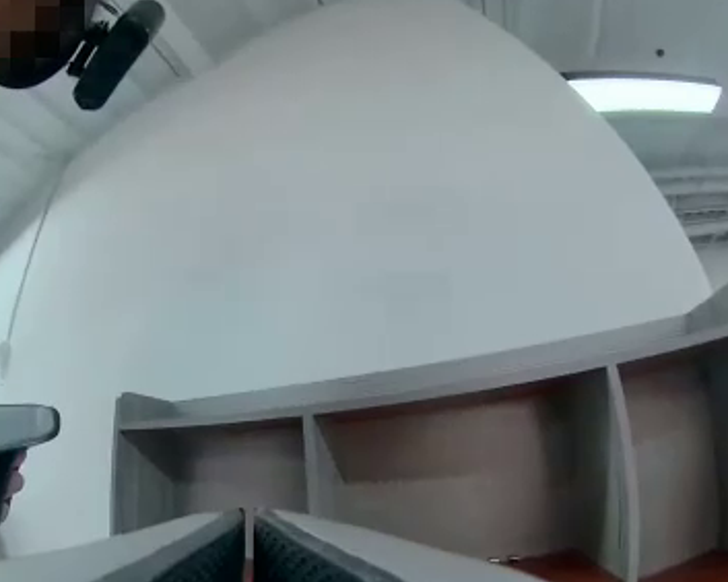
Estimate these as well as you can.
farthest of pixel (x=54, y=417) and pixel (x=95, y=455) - Pixel (x=95, y=455).
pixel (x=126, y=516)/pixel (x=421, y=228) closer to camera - Pixel (x=126, y=516).
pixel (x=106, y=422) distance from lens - 485 millimeters.
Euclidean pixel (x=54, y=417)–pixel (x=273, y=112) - 920 millimeters.
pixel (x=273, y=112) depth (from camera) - 828 millimeters.
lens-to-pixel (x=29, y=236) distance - 1043 millimeters.
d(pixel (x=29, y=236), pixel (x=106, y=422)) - 1422 millimeters.
